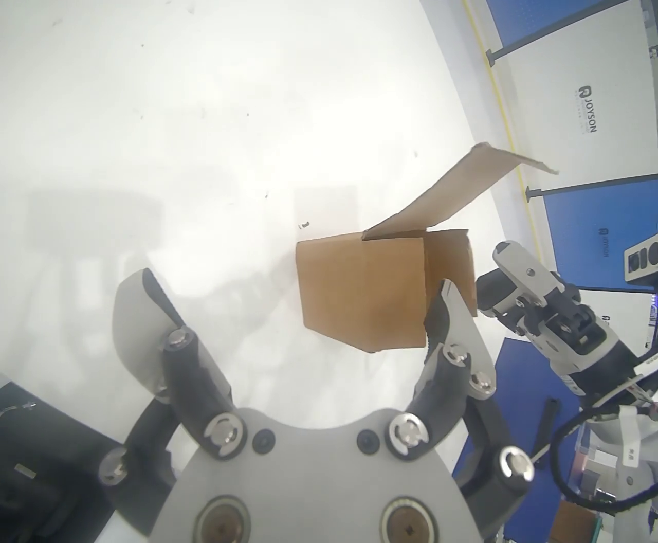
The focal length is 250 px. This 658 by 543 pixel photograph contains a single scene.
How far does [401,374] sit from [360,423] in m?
0.292

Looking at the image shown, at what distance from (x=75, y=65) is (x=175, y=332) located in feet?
0.587

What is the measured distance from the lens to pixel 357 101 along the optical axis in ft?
0.867

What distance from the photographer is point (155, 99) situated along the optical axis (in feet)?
0.512

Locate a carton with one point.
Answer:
(360, 289)

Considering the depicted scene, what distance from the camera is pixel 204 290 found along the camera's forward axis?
0.588ft

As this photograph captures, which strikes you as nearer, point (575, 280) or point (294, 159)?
point (294, 159)

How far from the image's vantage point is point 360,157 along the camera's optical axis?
269 mm

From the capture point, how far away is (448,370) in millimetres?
77

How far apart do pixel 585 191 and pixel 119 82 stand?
3531mm

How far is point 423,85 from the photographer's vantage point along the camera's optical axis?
337 mm

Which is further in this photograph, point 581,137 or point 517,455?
point 581,137

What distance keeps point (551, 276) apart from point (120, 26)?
341mm

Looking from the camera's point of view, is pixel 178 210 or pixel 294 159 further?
pixel 294 159

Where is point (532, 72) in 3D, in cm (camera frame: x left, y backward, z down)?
(-185.0, -194.0, -173.2)

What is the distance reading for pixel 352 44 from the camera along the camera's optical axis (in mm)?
259

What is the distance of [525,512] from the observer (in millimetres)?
376

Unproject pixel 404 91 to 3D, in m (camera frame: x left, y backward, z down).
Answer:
(-0.111, -0.313, -0.235)
